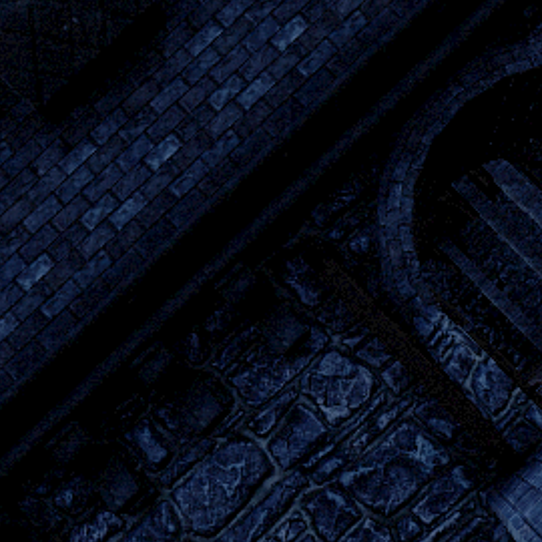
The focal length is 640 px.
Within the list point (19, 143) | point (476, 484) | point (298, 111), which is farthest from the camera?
point (19, 143)

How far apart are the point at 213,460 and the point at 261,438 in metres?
0.48

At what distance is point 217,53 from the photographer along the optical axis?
598 cm

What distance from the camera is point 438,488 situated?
525cm

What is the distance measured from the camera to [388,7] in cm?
573

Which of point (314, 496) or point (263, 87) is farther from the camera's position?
point (263, 87)

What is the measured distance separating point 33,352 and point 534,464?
427 centimetres

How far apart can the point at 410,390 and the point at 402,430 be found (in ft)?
1.18

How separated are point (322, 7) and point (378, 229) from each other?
1.97 metres

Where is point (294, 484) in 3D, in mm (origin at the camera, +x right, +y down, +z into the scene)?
(215, 1898, 5529)

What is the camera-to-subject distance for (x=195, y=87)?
5.96 metres

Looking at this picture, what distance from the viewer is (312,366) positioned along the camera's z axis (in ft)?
18.7

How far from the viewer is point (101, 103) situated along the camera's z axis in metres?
6.12

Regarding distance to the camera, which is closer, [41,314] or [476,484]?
[476,484]

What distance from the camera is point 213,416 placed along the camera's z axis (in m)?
5.62

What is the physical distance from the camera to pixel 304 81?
5.75 metres

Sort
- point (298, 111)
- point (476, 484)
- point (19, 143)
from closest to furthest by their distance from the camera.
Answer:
point (476, 484) → point (298, 111) → point (19, 143)

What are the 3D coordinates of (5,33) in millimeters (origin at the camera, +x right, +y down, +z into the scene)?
(-2086, -1876, 5861)

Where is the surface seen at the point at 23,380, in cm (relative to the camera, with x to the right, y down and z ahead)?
(-203, 95, 568)

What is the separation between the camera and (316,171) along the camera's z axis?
18.5 ft

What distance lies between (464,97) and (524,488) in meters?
3.48

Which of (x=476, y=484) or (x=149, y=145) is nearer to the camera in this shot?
(x=476, y=484)

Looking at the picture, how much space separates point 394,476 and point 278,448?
106 centimetres
